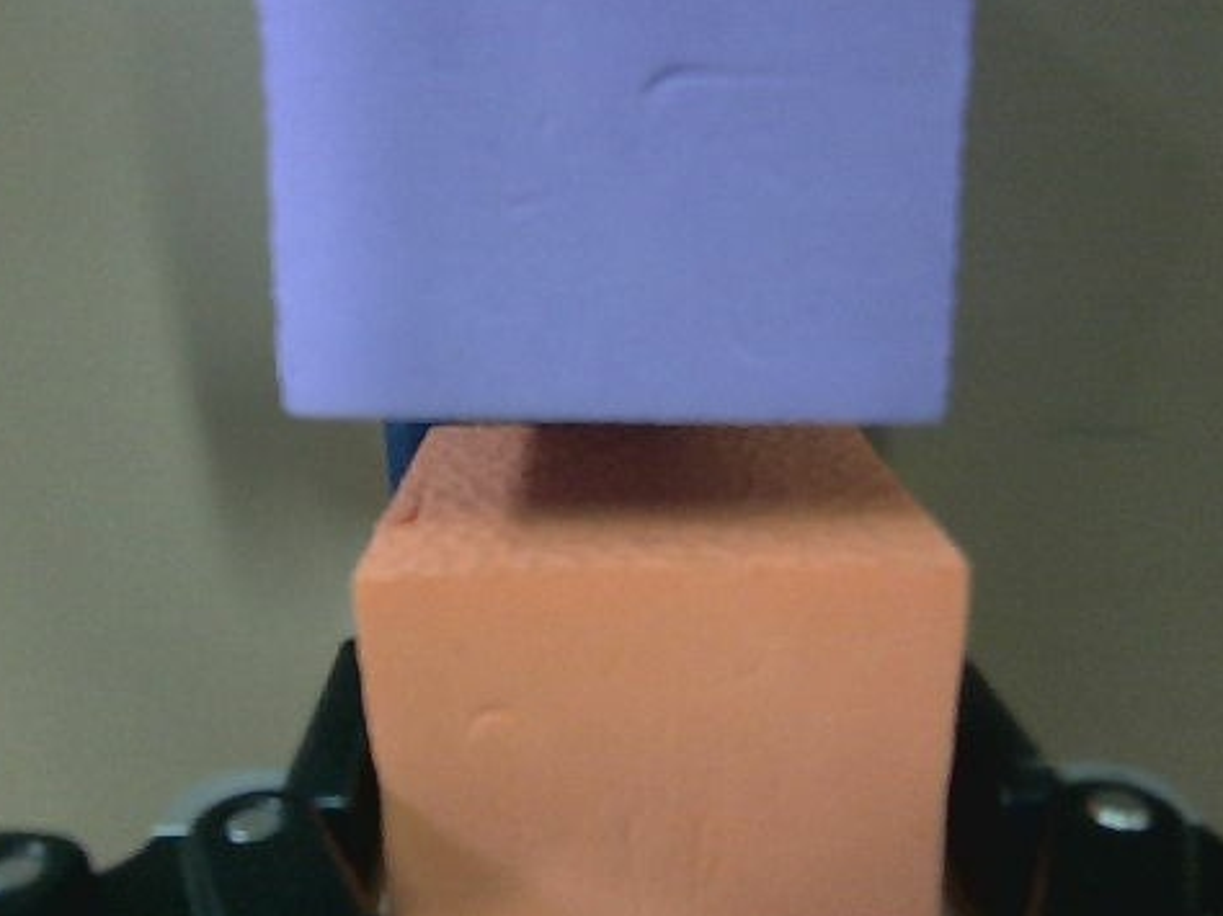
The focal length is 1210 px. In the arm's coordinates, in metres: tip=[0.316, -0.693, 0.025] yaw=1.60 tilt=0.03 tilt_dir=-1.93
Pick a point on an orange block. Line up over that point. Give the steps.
Orange block: at (659, 654)
Going straight down, the gripper lands at: (649, 691)
Gap right in the picture ~ 0.000 m
Gap up in the picture ~ 0.023 m
Picture right, in the arm's axes = (cos(yaw), sin(yaw)) = (cos(1.60), sin(1.60)) = (-0.029, 1.000)
Picture up, in the arm's axes = (-sin(yaw), cos(yaw)) = (-1.000, -0.029)
Move = gap right * picture right + gap up * picture up = 0.000 * (-0.029, 1.000) + 0.023 * (-1.000, -0.029) = (-0.023, -0.001) m
Goal = tip + move = (0.316, -0.693) + (-0.023, -0.001) = (0.293, -0.694) m
Distance to move = sqrt((-0.023)**2 + (-0.001)**2) = 0.023 m
Lined up before moving (within 0.02 m)? 0.023 >= 0.02, so no
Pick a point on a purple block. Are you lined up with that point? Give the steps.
Purple block: at (620, 47)
Going straight down, the gripper lands at: (649, 691)
Gap right in the picture ~ -0.004 m
Gap up in the picture ~ 0.078 m
Picture right, in the arm's axes = (cos(yaw), sin(yaw)) = (cos(1.60), sin(1.60)) = (-0.029, 1.000)
Picture up, in the arm's axes = (-sin(yaw), cos(yaw)) = (-1.000, -0.029)
Move = gap right * picture right + gap up * picture up = -0.004 * (-0.029, 1.000) + 0.078 * (-1.000, -0.029) = (-0.078, -0.006) m
Goal = tip + move = (0.316, -0.693) + (-0.078, -0.006) = (0.238, -0.699) m
Distance to move = sqrt((-0.078)**2 + (-0.006)**2) = 0.078 m
Lined up (within 0.02 m)? 0.078 >= 0.02, so no
